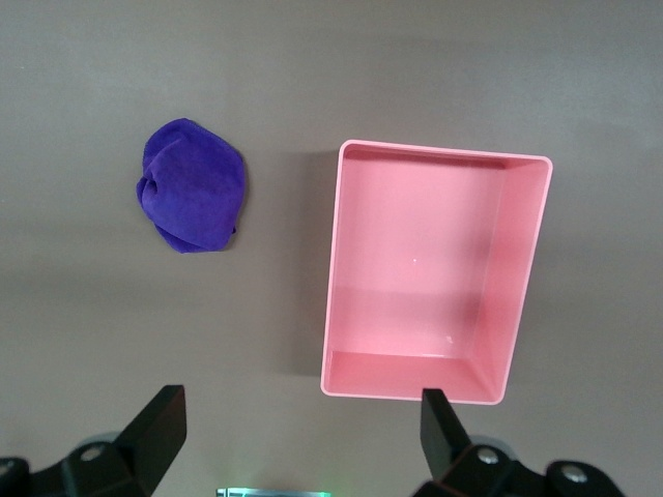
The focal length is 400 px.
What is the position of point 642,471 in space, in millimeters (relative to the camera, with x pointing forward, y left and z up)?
(681, -527, -379)

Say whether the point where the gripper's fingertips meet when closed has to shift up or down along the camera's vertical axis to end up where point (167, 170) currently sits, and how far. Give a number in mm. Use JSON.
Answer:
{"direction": "up", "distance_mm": 158}

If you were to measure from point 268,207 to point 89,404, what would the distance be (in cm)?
43.6

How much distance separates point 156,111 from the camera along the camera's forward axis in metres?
0.524

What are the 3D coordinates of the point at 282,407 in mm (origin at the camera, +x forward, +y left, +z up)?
(641, 83, -252)

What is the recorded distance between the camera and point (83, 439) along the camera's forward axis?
0.652 meters

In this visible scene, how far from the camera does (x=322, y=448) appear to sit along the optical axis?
66.2cm

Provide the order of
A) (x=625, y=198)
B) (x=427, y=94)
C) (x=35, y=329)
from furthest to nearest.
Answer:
(x=35, y=329)
(x=625, y=198)
(x=427, y=94)

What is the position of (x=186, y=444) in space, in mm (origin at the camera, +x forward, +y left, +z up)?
(658, 243, -322)

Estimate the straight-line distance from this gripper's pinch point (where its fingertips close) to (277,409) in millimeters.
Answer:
523

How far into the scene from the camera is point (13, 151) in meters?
0.534

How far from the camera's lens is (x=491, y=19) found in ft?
1.642

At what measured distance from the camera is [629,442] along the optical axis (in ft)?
2.184

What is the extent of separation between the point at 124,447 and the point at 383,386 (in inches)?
18.18

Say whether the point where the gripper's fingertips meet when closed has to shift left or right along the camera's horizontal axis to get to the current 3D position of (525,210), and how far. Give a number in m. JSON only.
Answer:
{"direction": "right", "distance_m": 0.249}

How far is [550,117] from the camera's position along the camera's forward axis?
532 millimetres

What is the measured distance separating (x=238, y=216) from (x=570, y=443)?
2.148 feet

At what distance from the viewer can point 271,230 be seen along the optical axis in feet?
1.861

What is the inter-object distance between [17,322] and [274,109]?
1.640 ft

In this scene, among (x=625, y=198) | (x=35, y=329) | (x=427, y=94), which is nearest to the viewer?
(x=427, y=94)

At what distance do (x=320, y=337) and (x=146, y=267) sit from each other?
275 mm

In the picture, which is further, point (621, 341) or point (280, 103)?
point (621, 341)

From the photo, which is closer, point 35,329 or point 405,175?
point 405,175

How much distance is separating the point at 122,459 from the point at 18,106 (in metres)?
0.596

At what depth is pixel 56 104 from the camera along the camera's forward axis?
0.520 meters

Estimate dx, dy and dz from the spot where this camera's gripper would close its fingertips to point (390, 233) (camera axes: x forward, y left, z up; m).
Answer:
(0.405, -0.090, 0.083)

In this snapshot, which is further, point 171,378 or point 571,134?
point 171,378
